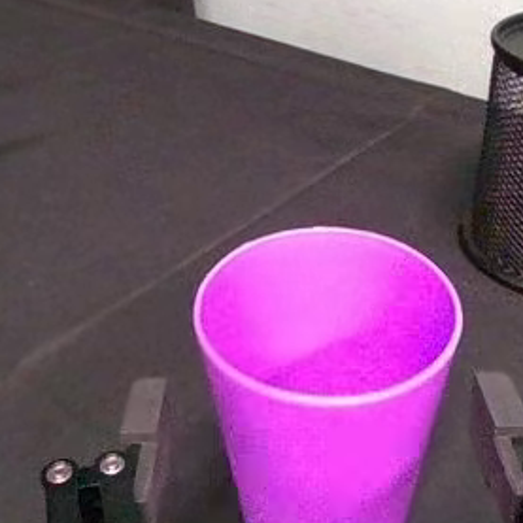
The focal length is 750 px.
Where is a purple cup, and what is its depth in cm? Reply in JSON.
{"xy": [329, 325], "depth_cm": 21.5}
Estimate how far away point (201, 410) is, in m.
0.254
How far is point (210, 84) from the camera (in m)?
0.514
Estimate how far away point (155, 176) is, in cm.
40.0
